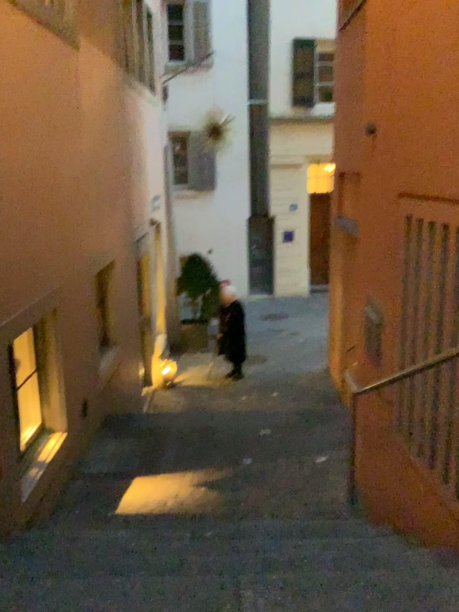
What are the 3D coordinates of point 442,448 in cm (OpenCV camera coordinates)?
(92, 61, 260)

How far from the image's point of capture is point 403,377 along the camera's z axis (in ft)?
9.99

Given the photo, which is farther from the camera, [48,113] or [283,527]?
[48,113]

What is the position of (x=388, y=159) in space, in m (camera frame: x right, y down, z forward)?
(0.83, -0.76, 3.10)

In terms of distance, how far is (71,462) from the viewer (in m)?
4.65

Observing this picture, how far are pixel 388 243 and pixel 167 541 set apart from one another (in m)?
1.80

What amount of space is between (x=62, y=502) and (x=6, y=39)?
9.26 ft

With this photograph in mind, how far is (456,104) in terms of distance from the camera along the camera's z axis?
232 cm

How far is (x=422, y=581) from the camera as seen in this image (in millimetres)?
2241

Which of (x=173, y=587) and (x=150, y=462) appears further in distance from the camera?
(x=150, y=462)

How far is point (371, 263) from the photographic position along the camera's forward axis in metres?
3.50

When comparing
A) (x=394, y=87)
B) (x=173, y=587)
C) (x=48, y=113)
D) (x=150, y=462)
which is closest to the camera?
(x=173, y=587)

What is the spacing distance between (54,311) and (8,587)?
2.38 m

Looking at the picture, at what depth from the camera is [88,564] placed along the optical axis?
248 cm

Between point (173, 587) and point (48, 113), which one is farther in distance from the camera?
point (48, 113)

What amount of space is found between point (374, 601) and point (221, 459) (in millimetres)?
2774

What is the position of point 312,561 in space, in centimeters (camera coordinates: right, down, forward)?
(34, 104, 249)

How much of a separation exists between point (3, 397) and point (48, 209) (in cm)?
145

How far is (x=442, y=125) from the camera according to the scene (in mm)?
2449

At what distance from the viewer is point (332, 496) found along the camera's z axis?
13.3 feet

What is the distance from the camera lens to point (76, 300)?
5.01m

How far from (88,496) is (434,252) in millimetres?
2811

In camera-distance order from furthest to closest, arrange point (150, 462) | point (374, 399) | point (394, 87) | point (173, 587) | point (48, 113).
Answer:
point (150, 462) > point (48, 113) > point (374, 399) > point (394, 87) > point (173, 587)
